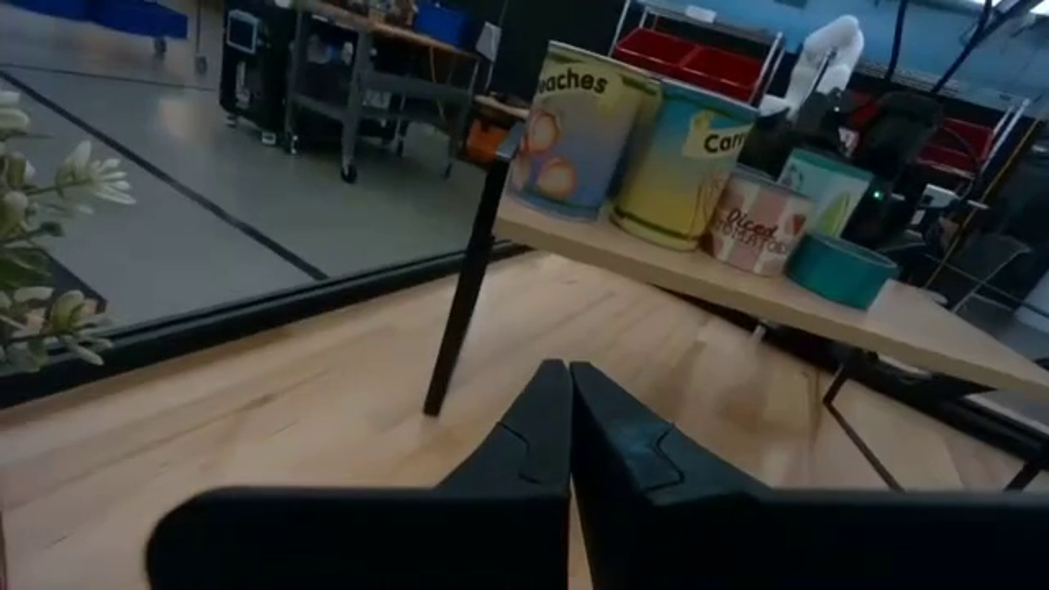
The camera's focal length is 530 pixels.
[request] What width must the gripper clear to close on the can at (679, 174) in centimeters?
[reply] 5.7
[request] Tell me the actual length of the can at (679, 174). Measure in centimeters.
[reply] 9.6
